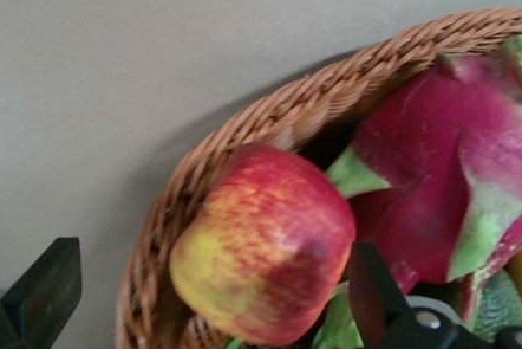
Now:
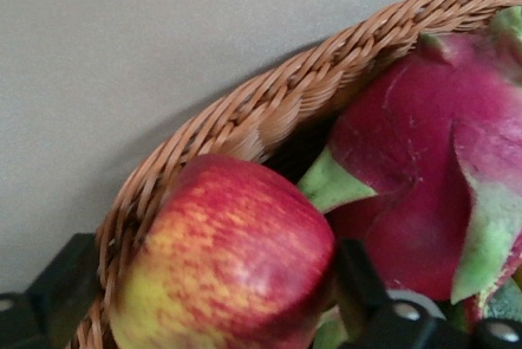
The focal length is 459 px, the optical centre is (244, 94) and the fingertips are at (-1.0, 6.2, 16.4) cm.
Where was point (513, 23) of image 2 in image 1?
[518, 49]
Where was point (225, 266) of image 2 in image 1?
[267, 229]
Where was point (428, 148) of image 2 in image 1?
[436, 151]
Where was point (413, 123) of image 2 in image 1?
[425, 129]
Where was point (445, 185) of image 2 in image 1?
[449, 182]
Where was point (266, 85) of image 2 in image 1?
[302, 89]
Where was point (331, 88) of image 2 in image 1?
[357, 94]
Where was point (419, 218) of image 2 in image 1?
[425, 209]
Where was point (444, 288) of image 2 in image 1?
[442, 269]
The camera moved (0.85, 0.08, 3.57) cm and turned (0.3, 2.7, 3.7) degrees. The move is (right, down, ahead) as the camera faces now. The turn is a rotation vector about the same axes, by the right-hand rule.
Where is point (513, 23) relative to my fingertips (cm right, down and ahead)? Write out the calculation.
Match in image 1: (518, 49)
Lens distortion: small
With the camera's turn undone = (518, 49) rotated by (-0.3, -2.7, -3.7) degrees = (486, 36)
Disparity in x = 486 - 513 = -27 px
Pixels from centre = 486 - 244 = 242 px
Depth = (focal length * move right - pixels from centre * move ahead) / disparity = (459 * 0.85 - 242 * 3.57) / (-27) = (390.15 - 863.94) / (-27) = -473.79 / (-27) = 17.5 cm
Right of the camera = (x - centre x) * depth / focal length = (513 - 244) * 17.5 / 459 = 10.3 cm
Down from the camera = (y - centre y) * depth / focal length = (23 - 94) * 17.5 / 459 = -2.7 cm
From the fingertips = (right, down, depth) - fingertips = (10.3, -2.7, 17.5) - (-1.0, 6.2, 16.4) = (11.3, -8.9, 1.1) cm
Between the fingers? no
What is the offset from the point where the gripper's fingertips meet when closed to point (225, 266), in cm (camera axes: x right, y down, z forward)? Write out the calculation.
Match in image 1: (267, 229)
Lens distortion: small
With the camera's turn undone = (267, 229) rotated by (-0.3, -2.7, -3.7) degrees = (254, 230)
Disparity in y = 230 - 266 = -36 px
Pixels from centre = 230 - 94 = 136 px
Depth = (focal length * move down - pixels from centre * move ahead) / disparity = (459 * 0.08 - 136 * 3.57) / (-36) = (36.72 - 485.52) / (-36) = -448.8 / (-36) = 12.5 cm
Right of the camera = (x - centre x) * depth / focal length = (225 - 244) * 12.5 / 459 = -0.5 cm
Down from the camera = (y - centre y) * depth / focal length = (266 - 94) * 12.5 / 459 = 4.7 cm
From the fingertips = (right, down, depth) - fingertips = (-0.5, 4.7, 12.5) - (-1.0, 6.2, 16.4) = (0.5, -1.5, -3.9) cm
Between the fingers? no
